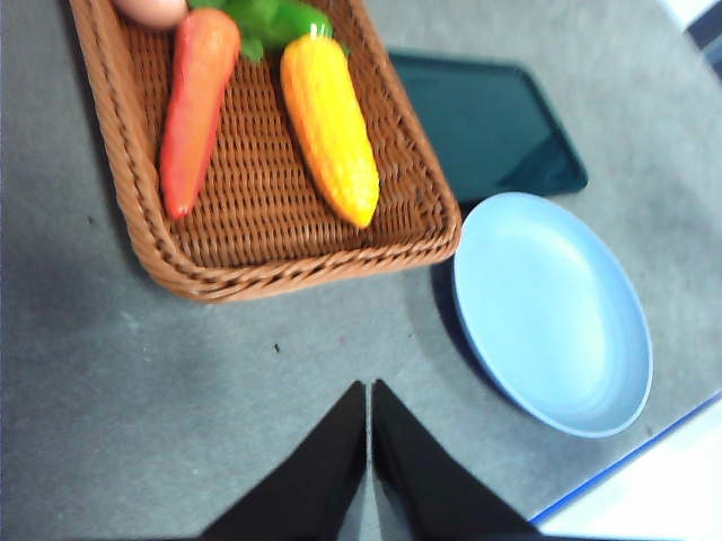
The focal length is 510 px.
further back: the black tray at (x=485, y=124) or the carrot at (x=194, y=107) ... The black tray
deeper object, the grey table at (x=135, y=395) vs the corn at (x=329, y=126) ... The corn
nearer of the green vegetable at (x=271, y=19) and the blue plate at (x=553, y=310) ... The green vegetable
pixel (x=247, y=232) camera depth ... 31.6 centimetres
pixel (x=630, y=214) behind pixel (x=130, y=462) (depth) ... 31.8 centimetres
